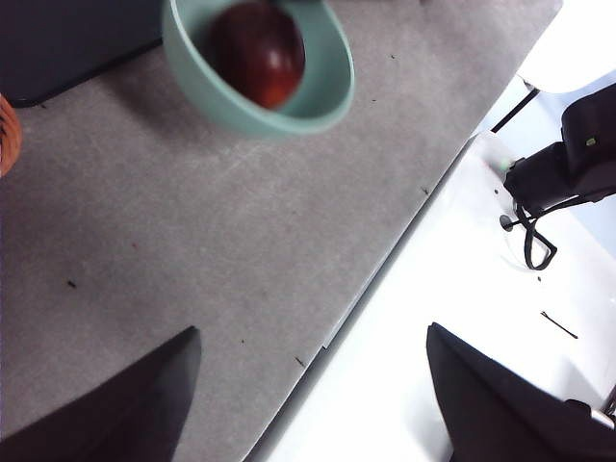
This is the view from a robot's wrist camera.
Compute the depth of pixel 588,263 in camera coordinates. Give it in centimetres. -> 53.7 cm or so.
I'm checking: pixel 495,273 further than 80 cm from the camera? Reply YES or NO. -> NO
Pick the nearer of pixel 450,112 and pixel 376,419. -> Pixel 376,419 sits closer.
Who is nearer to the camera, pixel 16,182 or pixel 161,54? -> The nearer one is pixel 16,182.
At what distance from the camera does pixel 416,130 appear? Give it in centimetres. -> Estimated at 46.7 cm.
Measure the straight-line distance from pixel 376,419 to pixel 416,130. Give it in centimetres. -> About 29.1 cm.
